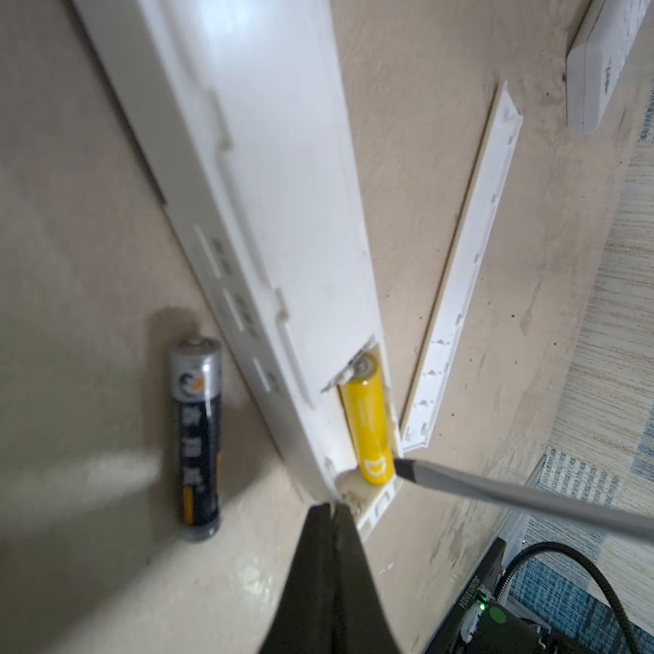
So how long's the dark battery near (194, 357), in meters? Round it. 0.04 m.
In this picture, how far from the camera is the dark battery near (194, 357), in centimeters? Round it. 7 cm.
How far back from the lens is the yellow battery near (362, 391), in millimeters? 86 mm.
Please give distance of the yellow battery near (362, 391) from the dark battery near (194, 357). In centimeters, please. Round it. 4 cm.
